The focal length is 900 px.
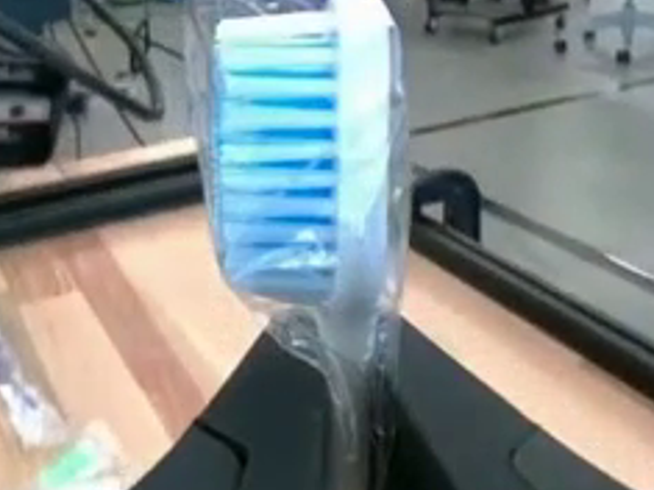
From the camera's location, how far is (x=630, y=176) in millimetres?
3128

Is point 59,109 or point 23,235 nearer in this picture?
point 59,109

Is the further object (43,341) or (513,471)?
(43,341)

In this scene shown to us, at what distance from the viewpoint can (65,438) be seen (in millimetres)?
462

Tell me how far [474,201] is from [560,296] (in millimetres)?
158

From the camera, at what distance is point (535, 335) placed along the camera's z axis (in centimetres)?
54.3

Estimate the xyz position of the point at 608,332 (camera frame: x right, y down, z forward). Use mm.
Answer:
(152, 47, 512)

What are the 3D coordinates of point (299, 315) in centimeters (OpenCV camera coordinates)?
(-0.3, 0.7, 8.9)

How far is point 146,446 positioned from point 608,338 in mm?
253

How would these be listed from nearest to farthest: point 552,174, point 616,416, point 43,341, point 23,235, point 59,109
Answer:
point 59,109 → point 616,416 → point 43,341 → point 23,235 → point 552,174

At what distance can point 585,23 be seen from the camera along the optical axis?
4.969 meters

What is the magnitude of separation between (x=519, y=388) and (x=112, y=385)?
8.72 inches

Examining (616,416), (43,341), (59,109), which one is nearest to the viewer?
(59,109)

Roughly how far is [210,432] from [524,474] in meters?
0.025

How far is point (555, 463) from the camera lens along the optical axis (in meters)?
0.071

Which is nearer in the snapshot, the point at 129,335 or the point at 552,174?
the point at 129,335

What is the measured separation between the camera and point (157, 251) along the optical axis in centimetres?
67.0

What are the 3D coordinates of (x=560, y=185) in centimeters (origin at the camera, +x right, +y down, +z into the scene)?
(77.8, -20.5, 310.4)

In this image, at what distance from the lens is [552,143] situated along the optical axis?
348.5 centimetres

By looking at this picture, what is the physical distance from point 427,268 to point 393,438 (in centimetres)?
54.9

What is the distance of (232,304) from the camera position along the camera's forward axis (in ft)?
1.926

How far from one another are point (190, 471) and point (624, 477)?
0.394 metres

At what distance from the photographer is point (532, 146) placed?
136.36 inches
